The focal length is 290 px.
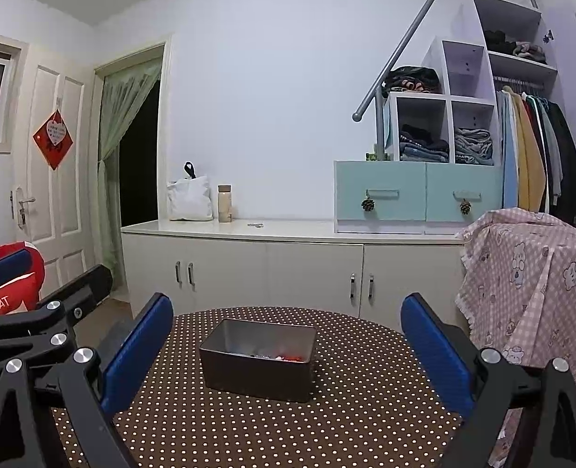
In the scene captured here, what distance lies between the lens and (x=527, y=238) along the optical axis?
0.616 meters

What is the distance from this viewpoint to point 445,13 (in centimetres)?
111.2

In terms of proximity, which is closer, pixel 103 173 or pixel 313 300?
pixel 313 300

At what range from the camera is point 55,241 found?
4.921ft

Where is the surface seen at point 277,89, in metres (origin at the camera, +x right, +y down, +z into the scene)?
(-0.055, -0.774, 1.412)

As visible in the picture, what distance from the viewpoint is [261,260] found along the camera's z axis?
3.651ft

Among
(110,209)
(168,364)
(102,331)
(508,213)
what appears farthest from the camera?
(110,209)

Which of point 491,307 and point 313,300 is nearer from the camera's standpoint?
point 491,307

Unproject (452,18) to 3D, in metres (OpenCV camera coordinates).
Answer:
(0.960, -1.219, 1.107)

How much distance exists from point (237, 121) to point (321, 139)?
0.474m

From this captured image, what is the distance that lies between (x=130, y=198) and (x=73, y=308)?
2.475 metres

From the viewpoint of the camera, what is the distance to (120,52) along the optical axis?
1.612 metres

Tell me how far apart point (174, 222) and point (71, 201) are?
0.987 metres

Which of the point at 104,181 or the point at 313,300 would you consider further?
the point at 104,181

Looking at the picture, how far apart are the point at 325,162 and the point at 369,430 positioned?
1.308 metres

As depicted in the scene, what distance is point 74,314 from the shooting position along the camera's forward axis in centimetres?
9.7

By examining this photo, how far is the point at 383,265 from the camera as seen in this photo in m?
1.016

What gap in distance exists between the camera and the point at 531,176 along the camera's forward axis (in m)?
0.823

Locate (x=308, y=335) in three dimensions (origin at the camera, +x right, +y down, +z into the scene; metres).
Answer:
(0.030, 0.146, 0.397)

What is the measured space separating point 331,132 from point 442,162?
60.5 centimetres

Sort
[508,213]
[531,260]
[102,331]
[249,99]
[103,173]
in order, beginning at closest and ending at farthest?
1. [531,260]
2. [508,213]
3. [249,99]
4. [102,331]
5. [103,173]

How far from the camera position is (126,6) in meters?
1.534

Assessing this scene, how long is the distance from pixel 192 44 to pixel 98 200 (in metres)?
1.437
